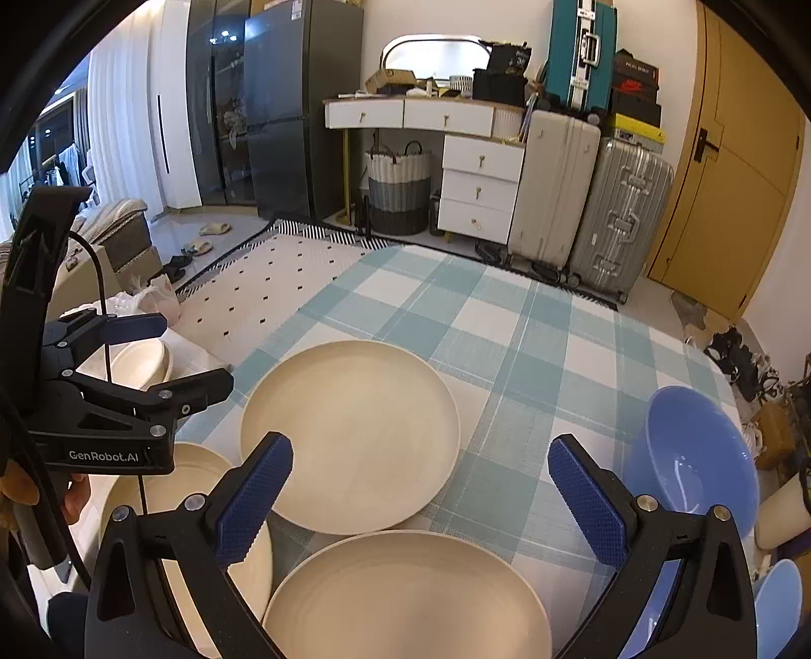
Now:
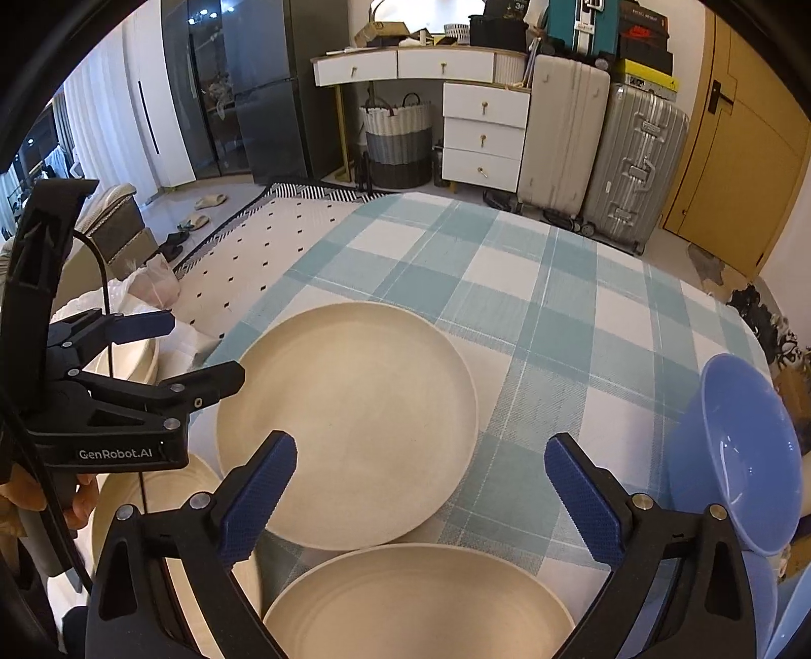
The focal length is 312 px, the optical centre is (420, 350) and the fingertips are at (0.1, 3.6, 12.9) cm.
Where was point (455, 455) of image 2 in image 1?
[440, 466]
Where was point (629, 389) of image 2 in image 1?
[592, 420]
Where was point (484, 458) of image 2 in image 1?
[464, 470]
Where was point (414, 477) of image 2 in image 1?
[406, 481]
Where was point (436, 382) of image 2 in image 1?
[426, 408]
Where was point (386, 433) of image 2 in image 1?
[384, 446]
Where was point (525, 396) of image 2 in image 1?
[500, 423]
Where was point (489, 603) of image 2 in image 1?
[471, 588]
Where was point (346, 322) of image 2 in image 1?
[351, 356]
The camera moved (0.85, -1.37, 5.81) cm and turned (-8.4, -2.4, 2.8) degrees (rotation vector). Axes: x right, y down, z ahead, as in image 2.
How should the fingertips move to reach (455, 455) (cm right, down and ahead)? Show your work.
In image 1: (440, 466)
Lens distortion: small
Without the rotation = (440, 466) rotated by (8.4, 2.4, -2.8) degrees = (456, 415)
Parallax in y = 415 - 455 = -40 px
Pixels from centre = 415 - 350 = 65 px
Depth = (focal length × move down - pixels from centre × move ahead) / parallax = (312 × (-1.37) - 65 × 5.81) / (-40) = (-427.44 - 377.65) / (-40) = -805.09 / (-40) = 20.1 cm
Right of the camera ≈ 2.3 cm
Down from the camera ≈ 7.0 cm
Offset = (right, down, depth) - fingertips = (2.3, 7.0, 20.1) - (0.1, 3.6, 12.9) = (2.2, 3.4, 7.2) cm
Between the fingers? no
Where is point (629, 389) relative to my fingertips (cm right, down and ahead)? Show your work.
In image 1: (592, 420)
Lens distortion: too large to triangulate
Depth by eye ≈ 24.8 cm
Right of the camera ≈ 20.1 cm
Down from the camera ≈ 3.7 cm
Offset = (right, down, depth) - fingertips = (20.1, 3.7, 24.8) - (0.1, 3.6, 12.9) = (20.0, 0.1, 11.9) cm
Between the fingers? no
